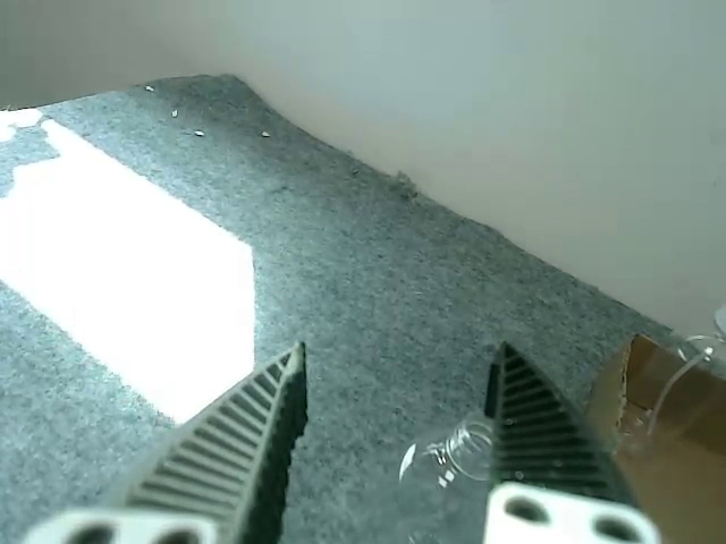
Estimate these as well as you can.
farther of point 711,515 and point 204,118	point 204,118
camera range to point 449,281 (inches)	17
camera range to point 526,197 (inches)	19
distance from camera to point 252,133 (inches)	21
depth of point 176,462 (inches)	3
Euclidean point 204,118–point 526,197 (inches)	13
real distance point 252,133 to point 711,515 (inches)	20
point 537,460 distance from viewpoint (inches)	3
